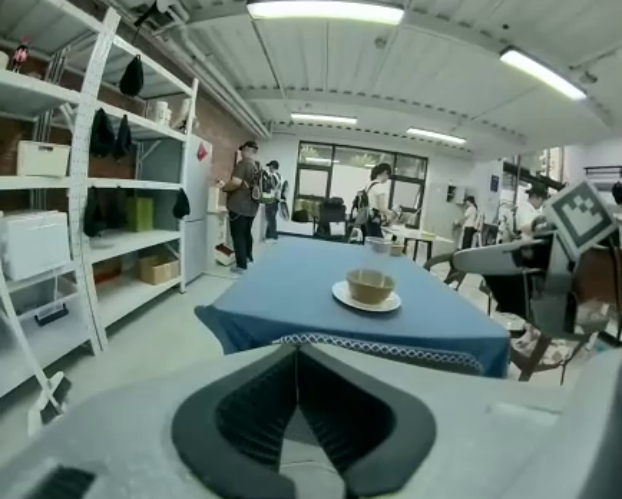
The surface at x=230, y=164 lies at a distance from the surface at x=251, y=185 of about 1.871 meters.
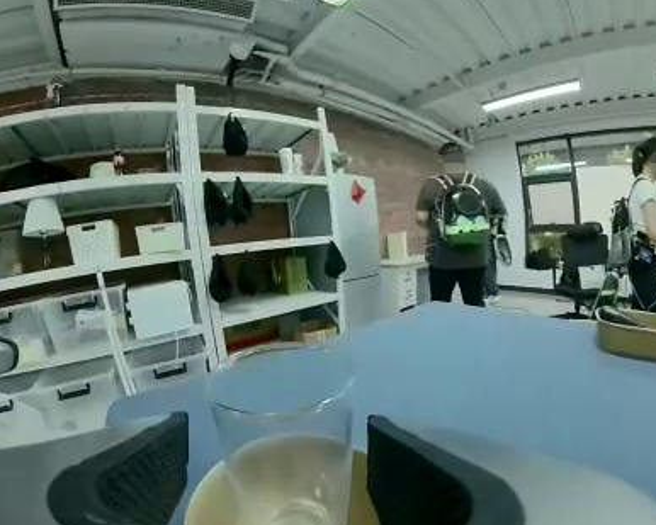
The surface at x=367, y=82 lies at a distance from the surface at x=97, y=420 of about 4.027 meters.
